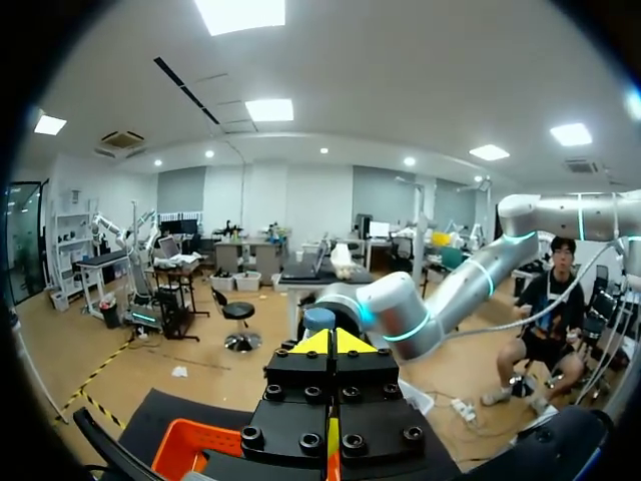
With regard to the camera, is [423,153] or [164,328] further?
[423,153]

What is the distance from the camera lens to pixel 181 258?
177.0 centimetres

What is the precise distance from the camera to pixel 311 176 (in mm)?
4715

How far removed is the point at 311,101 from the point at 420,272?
2353 mm

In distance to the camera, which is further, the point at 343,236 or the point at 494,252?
the point at 343,236

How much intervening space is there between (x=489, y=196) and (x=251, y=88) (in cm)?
446.4

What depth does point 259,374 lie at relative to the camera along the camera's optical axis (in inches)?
55.38

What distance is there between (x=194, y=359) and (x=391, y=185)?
5.28 metres

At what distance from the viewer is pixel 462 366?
1.43 metres

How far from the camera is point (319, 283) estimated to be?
4.733ft

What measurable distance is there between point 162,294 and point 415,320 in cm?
265.4

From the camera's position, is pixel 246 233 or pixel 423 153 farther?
pixel 246 233

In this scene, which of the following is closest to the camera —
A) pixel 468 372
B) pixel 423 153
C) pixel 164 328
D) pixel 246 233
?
pixel 468 372

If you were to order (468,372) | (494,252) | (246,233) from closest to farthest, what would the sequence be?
(494,252)
(468,372)
(246,233)

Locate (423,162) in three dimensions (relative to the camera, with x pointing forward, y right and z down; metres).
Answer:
(4.000, 1.989, -1.890)

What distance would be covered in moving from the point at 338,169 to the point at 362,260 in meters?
2.19

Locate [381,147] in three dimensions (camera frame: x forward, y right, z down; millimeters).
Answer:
(3444, 908, -1852)

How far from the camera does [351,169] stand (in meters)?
4.85

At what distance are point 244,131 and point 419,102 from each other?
105.06 inches

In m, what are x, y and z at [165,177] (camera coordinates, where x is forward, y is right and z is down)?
(4.226, -4.458, -1.972)

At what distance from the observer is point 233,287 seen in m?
3.13

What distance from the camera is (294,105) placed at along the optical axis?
87.74 inches

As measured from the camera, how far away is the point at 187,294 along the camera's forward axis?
8.579 ft
